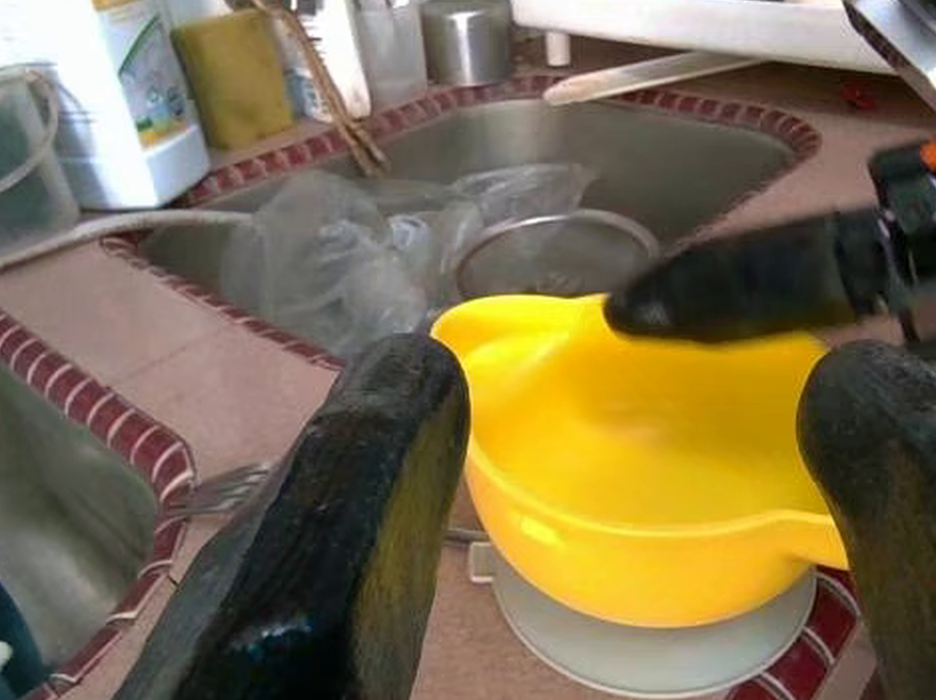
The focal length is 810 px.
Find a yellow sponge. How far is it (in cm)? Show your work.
Location: (230, 52)
Edges: (216, 18), (253, 140)
Span in pixels = sqrt((253 - 216)**2 + (140 - 18)**2) = 127 px
Actual span ~ 8.8 cm
Depth = focal length * actual span / span in pixels = 810 * 8.8 / 127 = 56.1 cm
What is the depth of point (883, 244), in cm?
19.4
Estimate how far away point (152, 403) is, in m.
0.33
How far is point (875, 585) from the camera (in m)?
0.09
